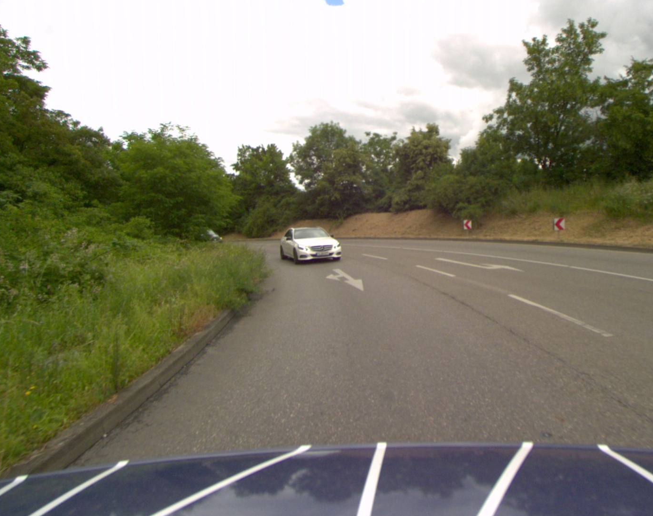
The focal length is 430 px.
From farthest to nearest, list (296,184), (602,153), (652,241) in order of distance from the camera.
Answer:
(296,184)
(602,153)
(652,241)

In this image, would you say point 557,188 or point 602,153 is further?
point 557,188

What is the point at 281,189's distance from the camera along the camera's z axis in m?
47.8

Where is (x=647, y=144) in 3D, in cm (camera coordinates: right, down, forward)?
(1584, -552, 1896)

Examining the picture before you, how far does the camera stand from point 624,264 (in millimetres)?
10819

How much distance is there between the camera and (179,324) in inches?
248

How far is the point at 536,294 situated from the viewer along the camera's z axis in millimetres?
8253

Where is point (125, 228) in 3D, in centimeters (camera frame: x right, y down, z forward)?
(-677, -109, 1599)

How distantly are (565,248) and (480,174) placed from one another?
1135 centimetres

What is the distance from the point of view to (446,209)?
2906 cm

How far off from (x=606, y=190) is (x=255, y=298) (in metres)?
17.8

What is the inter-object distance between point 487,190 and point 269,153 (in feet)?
96.4

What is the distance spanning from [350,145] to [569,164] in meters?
18.5

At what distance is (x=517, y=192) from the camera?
936 inches

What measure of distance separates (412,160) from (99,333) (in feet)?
106

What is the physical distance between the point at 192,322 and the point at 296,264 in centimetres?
1036

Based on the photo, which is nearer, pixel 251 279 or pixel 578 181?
pixel 251 279

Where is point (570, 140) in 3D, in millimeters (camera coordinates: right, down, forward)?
(14416, -6857, 23204)

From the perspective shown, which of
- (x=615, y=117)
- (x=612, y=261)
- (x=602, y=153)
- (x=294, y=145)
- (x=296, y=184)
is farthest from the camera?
(x=296, y=184)

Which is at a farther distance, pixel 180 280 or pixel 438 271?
pixel 438 271

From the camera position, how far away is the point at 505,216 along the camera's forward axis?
2375 centimetres

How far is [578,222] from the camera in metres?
18.8

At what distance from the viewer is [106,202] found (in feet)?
60.6
